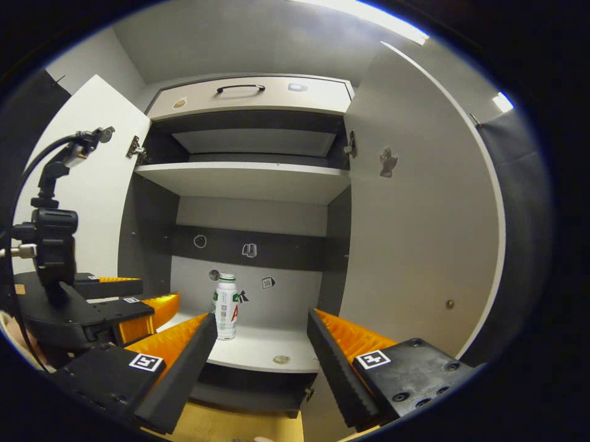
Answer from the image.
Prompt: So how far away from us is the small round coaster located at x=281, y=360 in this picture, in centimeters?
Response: Its depth is about 32.7cm.

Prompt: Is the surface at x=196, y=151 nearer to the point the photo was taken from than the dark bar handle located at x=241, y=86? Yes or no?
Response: No.

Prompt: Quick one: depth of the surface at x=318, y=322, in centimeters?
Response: 12.0cm.

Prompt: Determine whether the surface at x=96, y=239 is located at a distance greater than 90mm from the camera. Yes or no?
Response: Yes.

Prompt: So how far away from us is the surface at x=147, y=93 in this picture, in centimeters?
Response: Roughly 85.1cm from the viewpoint.

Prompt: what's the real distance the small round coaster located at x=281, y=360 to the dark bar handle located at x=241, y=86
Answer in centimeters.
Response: My estimate is 70.7cm.

